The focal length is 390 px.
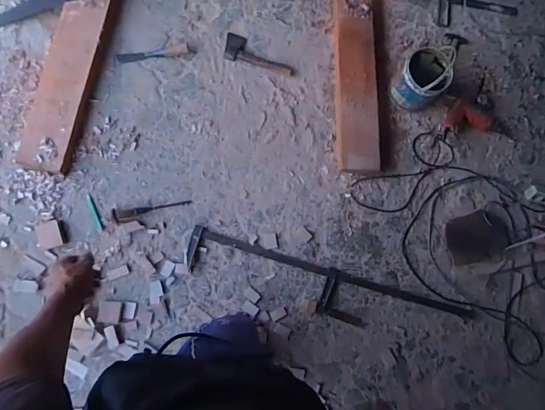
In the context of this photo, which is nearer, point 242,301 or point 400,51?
point 242,301

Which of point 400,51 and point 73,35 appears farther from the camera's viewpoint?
point 400,51

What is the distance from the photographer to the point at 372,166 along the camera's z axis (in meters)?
1.534

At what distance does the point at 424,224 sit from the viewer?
5.130 ft

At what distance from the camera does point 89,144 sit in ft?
4.716

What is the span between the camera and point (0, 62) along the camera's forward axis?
1.440 meters

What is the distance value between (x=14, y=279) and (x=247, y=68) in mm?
1138

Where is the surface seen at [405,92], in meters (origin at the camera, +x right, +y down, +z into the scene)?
(0.513, -0.433, 1.526)

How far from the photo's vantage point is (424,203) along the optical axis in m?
1.583

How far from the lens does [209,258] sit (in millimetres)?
1437

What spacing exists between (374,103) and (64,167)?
1.161m

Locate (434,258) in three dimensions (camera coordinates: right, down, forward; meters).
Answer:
(0.635, 0.211, 1.551)

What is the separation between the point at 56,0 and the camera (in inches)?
57.44

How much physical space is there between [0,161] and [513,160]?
1.966 meters

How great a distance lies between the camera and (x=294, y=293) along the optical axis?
1456mm

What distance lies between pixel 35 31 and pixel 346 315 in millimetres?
1553

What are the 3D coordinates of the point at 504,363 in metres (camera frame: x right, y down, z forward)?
(0.887, 0.605, 1.509)

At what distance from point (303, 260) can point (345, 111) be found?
597mm

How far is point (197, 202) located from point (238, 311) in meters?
0.427

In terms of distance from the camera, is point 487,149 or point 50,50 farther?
point 487,149

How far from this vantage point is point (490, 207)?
1591mm
